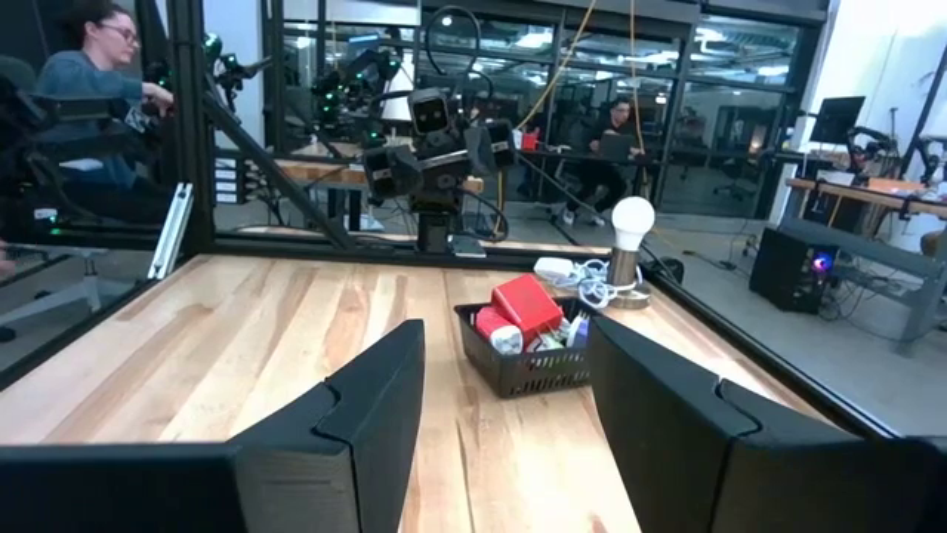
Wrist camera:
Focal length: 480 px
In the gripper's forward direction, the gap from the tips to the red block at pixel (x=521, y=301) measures 31.8 cm.
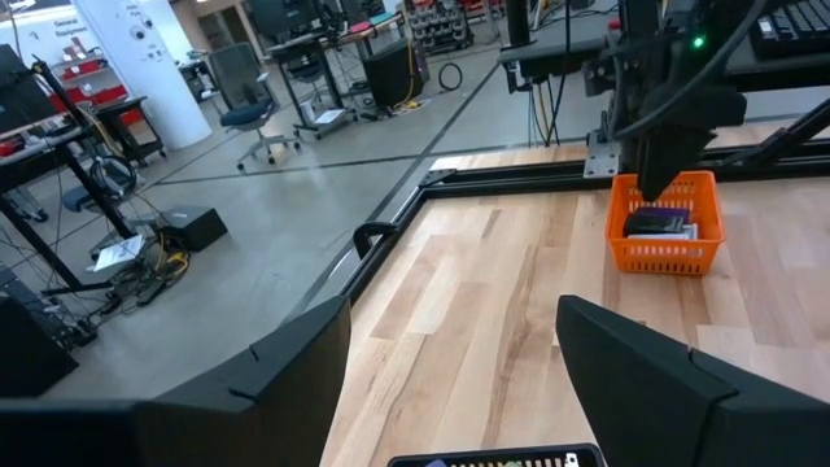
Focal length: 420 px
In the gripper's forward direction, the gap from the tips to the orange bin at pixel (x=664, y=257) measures 32.6 cm.
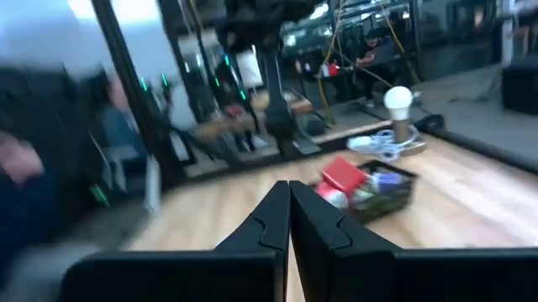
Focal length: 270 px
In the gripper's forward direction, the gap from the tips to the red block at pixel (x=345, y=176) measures 28.7 cm.
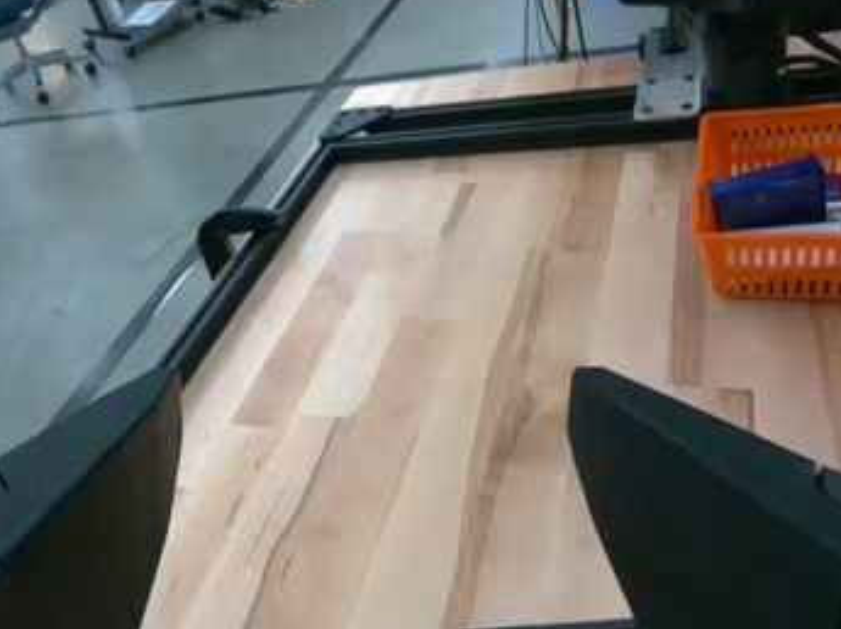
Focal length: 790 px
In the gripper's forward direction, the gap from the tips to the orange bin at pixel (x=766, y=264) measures 32.9 cm.
